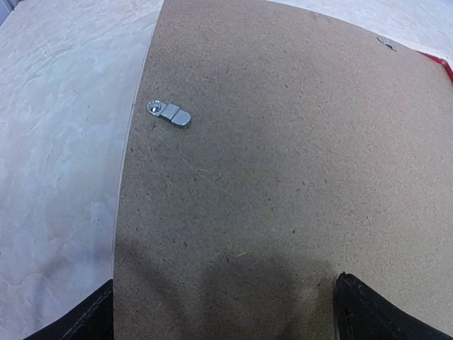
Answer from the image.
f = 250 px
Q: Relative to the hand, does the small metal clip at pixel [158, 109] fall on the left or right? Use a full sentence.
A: With respect to the fingers, the small metal clip at pixel [158, 109] is located on the left.
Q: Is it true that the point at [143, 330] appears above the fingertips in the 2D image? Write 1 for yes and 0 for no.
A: 0.
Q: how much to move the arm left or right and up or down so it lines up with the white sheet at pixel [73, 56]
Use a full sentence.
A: You point straight at the white sheet at pixel [73, 56] after moving 16.3 centimeters left and 10.3 centimeters up.
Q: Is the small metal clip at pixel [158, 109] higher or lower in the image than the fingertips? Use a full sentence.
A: The small metal clip at pixel [158, 109] is higher in the image.
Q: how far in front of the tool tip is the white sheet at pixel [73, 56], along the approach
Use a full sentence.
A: Projected onto the approach axis, the distance from the fingertips to the white sheet at pixel [73, 56] comes to 18.0 centimeters.
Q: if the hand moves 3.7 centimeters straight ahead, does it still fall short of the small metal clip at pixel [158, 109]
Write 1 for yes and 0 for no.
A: 1
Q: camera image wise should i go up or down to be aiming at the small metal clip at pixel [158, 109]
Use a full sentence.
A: In the camera picture, the jaws need to travel toward the small metal clip at pixel [158, 109] by going up.
